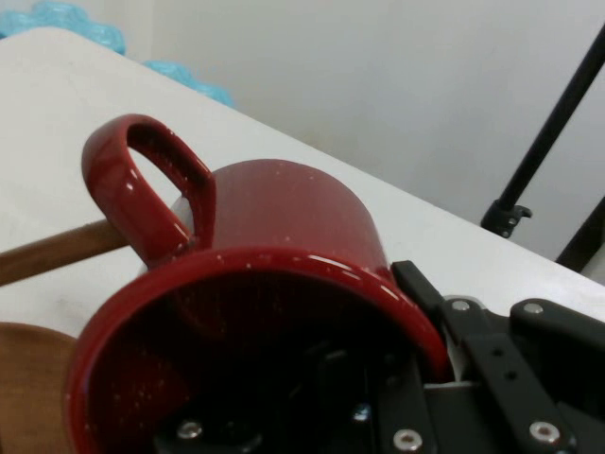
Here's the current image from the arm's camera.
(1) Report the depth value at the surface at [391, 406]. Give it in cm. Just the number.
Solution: 10.5
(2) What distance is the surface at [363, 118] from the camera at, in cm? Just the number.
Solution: 89.1
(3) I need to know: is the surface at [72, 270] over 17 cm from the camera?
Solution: yes
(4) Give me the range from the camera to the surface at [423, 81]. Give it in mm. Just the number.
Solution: 824
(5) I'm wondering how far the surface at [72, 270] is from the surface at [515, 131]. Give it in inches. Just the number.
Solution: 26.6
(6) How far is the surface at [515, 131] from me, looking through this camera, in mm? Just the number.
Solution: 829
